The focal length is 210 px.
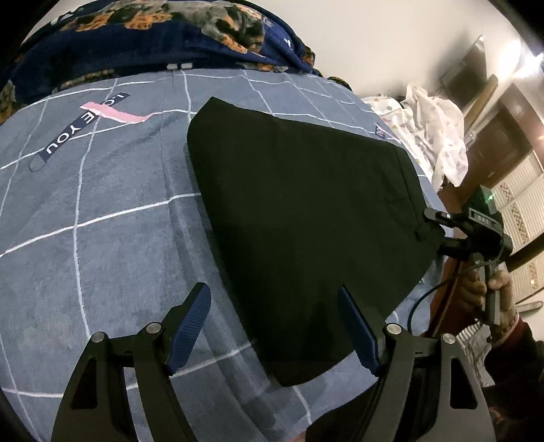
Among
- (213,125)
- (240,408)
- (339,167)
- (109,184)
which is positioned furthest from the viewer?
(339,167)

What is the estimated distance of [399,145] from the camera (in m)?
0.471

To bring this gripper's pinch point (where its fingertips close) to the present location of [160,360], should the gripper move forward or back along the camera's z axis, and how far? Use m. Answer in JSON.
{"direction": "back", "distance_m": 0.074}

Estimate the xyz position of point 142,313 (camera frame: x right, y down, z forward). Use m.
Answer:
(-0.086, 0.056, 0.112)

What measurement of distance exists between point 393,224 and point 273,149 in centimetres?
15.2

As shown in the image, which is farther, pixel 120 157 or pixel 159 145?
pixel 159 145

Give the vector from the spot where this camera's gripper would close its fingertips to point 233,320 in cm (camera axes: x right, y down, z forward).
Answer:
(-2.8, 2.9, 0.4)

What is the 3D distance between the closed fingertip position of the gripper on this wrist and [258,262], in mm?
17

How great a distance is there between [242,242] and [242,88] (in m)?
0.285

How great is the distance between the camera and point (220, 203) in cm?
14.8

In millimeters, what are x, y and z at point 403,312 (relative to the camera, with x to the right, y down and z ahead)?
(145, 93, 188)

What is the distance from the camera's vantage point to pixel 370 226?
7.53 inches

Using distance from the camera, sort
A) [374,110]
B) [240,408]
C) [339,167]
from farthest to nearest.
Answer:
[374,110] > [339,167] > [240,408]

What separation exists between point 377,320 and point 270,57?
49.3cm

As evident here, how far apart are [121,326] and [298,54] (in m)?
0.694

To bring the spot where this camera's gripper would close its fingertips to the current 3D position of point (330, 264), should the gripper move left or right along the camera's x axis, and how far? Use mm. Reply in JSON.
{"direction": "right", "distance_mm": 44}

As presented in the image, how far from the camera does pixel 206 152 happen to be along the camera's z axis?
0.159 meters

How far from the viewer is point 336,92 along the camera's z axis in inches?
18.99

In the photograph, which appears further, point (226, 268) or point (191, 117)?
point (191, 117)

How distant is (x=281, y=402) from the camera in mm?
113

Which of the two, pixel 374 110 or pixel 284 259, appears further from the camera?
pixel 374 110

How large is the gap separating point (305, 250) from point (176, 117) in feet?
0.676

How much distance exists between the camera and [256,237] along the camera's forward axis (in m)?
0.142

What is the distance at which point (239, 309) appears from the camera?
0.140 m

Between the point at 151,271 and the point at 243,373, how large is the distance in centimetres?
9.5

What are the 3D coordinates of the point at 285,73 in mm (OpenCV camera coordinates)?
(31, -376, 402)

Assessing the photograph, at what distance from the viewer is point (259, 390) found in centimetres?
11.4
